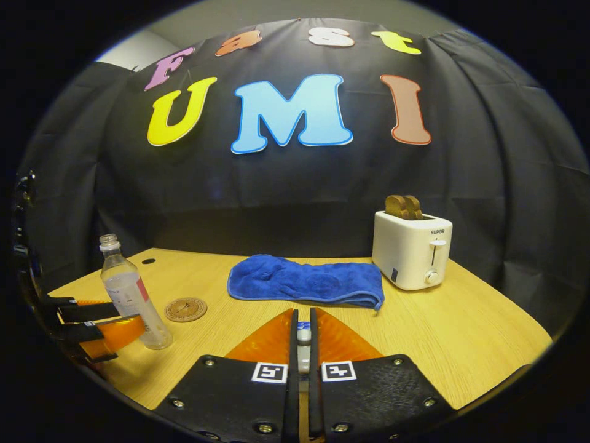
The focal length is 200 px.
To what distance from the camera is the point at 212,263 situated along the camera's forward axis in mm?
569

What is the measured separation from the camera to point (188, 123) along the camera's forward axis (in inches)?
21.05

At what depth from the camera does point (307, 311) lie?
32.0 cm

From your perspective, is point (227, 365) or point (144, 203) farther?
point (144, 203)

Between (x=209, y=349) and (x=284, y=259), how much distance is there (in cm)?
31.9

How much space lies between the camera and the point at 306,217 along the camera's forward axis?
563mm

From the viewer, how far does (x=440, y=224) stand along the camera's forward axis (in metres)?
0.305

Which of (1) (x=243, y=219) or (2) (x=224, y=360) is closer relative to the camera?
(2) (x=224, y=360)

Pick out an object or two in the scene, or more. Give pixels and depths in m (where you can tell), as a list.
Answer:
- bottle (132,293)
- blue towel (307,282): 0.394 m
- white toaster (412,249): 0.323 m

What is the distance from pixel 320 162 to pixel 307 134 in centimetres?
10.4

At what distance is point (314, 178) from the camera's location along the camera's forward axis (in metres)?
0.536

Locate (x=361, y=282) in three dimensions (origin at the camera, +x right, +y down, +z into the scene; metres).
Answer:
(0.126, 0.133, 0.344)

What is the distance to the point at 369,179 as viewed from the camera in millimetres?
519

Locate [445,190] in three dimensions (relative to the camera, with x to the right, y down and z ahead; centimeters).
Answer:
(48.5, -11.9, 49.1)

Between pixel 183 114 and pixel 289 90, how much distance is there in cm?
39.6

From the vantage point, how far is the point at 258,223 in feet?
1.925

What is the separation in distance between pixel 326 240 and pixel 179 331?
0.467 meters

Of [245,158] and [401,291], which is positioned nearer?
[401,291]
